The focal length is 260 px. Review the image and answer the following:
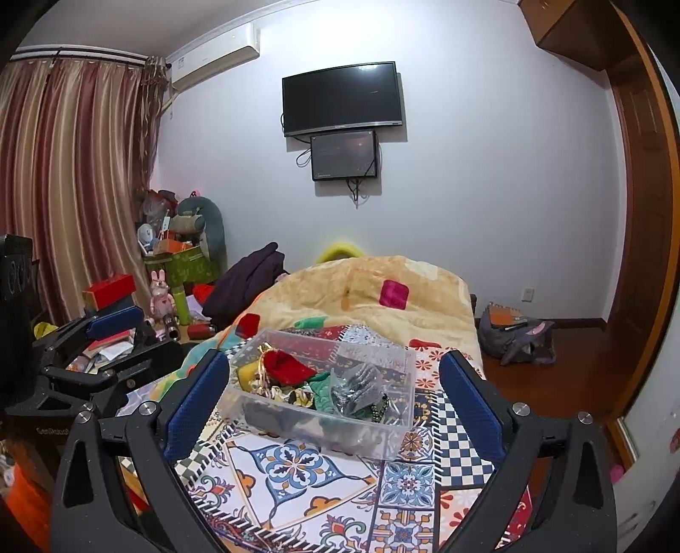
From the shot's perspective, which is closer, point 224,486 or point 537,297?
point 224,486

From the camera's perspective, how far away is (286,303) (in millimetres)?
875

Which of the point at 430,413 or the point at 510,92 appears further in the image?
the point at 510,92

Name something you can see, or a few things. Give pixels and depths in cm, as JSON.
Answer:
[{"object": "TV", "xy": [342, 98], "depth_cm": 127.4}, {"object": "bag", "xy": [517, 336], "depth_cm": 111.0}]

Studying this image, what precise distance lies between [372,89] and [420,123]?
344mm

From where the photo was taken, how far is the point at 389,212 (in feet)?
4.980

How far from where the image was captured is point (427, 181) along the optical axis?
138.9 centimetres

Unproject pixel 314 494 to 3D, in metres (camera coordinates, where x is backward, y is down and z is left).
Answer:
(-0.221, 0.235, 0.020)

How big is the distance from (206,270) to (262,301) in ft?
3.673

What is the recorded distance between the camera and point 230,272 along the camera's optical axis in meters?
1.057

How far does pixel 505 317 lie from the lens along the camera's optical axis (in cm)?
122.9

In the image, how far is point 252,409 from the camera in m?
0.296

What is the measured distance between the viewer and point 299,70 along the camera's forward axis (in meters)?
1.332

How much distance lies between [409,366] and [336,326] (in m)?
0.298

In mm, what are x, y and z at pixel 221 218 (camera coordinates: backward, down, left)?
(-1787, -469, 817)

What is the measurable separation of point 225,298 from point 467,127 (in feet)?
5.146

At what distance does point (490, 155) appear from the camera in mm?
1216

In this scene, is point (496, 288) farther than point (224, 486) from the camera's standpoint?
Yes
